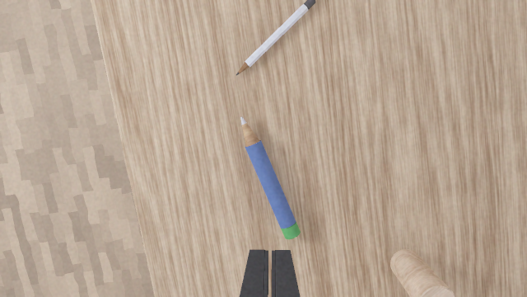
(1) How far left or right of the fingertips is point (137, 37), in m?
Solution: 0.133 meters to the left.
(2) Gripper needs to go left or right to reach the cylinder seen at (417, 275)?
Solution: Right.
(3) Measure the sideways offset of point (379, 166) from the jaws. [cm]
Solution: 11.3 centimeters to the right.
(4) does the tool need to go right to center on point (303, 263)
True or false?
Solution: True.
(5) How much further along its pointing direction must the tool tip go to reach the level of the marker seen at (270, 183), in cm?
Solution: 21.4 centimeters.
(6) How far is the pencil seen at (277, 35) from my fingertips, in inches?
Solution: 10.8 inches.
